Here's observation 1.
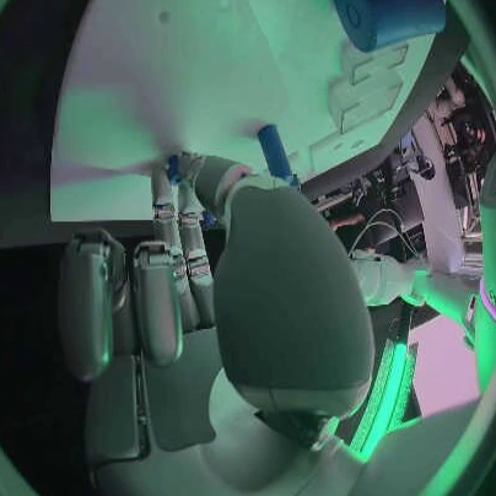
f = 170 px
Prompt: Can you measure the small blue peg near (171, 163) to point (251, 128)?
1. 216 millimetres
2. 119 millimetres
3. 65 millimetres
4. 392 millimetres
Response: 3. 65 millimetres

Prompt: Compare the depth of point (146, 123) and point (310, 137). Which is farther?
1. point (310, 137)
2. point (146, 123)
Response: 1. point (310, 137)

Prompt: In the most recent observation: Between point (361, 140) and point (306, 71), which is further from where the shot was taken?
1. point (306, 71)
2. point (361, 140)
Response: 2. point (361, 140)

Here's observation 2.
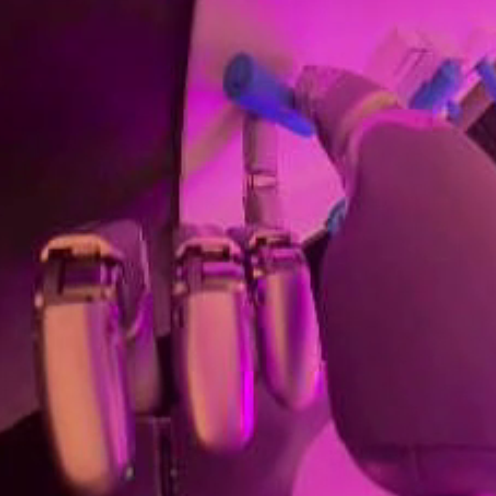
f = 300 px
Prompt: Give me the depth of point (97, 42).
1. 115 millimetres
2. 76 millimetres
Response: 2. 76 millimetres

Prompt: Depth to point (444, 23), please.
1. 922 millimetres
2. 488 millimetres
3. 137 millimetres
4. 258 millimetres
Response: 3. 137 millimetres

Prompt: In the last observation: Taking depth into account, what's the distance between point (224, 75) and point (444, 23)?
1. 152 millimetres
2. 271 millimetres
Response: 1. 152 millimetres

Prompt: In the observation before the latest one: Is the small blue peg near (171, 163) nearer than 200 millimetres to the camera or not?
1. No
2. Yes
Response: 2. Yes

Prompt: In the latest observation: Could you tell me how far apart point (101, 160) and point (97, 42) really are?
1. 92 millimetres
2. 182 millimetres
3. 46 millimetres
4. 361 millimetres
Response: 3. 46 millimetres

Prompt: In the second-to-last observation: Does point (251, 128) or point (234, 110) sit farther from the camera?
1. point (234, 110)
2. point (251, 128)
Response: 2. point (251, 128)

